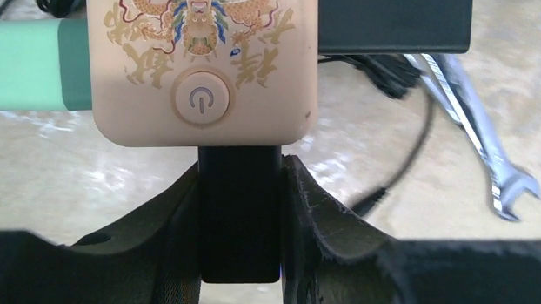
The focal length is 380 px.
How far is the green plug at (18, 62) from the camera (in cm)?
10.7
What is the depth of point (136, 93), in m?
0.09
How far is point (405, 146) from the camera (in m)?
0.21
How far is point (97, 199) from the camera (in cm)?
18.5
